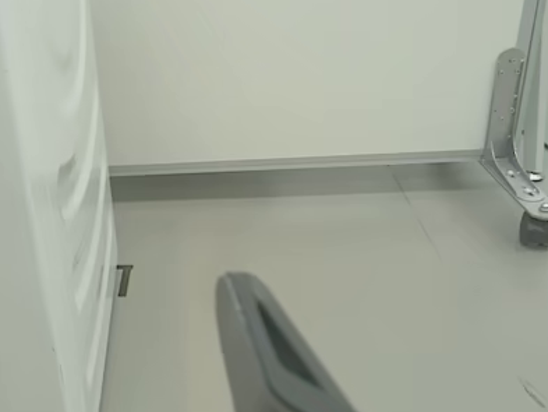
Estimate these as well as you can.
Let me know the depth of the point at (205,80). Give it in centimeters. Digits only.
101
Who's farther from the camera here, the point at (280,226) or the point at (35,57)?
point at (280,226)
Please estimate how far the point at (35,57) lies from the point at (343,62). Give it in centimeters. Digits only.
61
